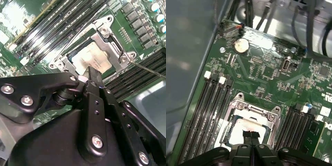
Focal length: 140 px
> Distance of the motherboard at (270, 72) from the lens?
19.9 centimetres
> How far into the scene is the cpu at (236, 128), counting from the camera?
18.8 centimetres
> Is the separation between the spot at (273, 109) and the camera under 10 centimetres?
No
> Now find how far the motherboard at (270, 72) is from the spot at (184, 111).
13.3 centimetres
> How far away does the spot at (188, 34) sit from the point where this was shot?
12.7 centimetres
